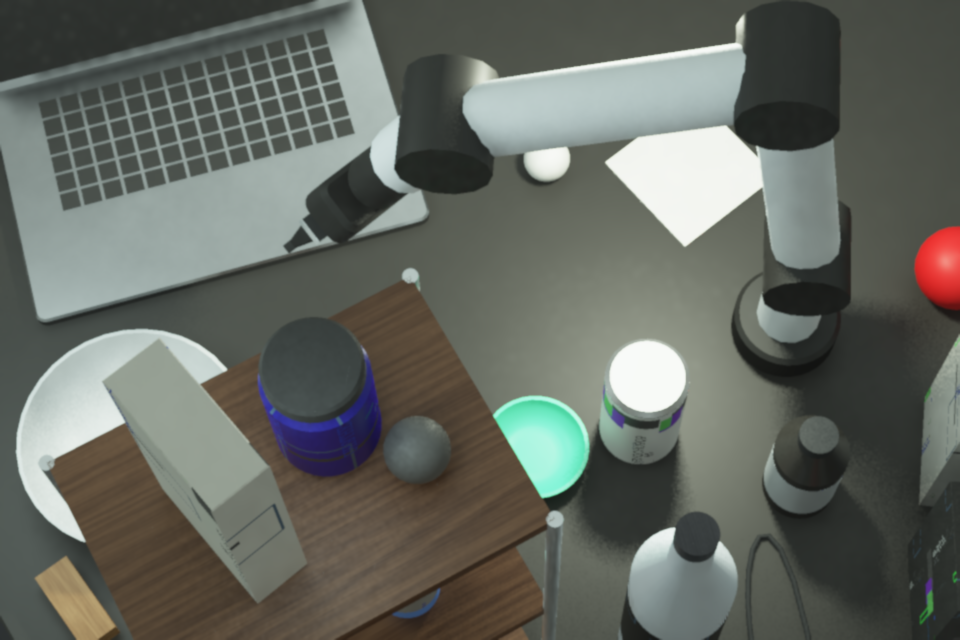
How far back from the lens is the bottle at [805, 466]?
1.49m.

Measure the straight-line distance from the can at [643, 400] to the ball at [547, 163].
0.27m.

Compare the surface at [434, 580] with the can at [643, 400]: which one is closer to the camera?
The surface at [434, 580].

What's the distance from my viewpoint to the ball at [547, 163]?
1.67m.

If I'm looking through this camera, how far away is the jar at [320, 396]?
1.06m.

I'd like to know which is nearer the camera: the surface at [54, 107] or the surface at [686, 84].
The surface at [686, 84].

